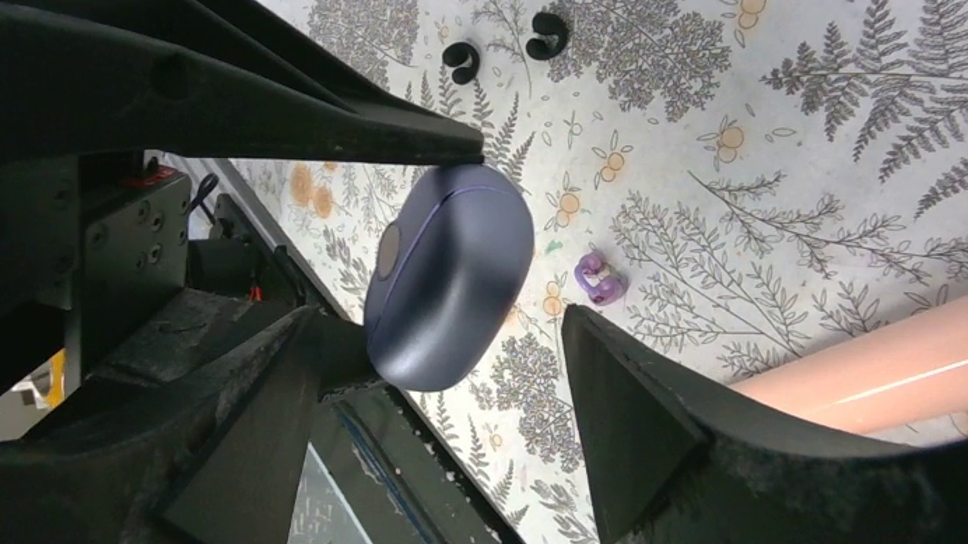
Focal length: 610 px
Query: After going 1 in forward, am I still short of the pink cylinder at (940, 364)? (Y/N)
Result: N
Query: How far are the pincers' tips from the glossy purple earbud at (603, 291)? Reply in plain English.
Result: roughly 7 in
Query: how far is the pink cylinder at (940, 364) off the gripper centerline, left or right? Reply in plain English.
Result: Probably 6 in to the right.
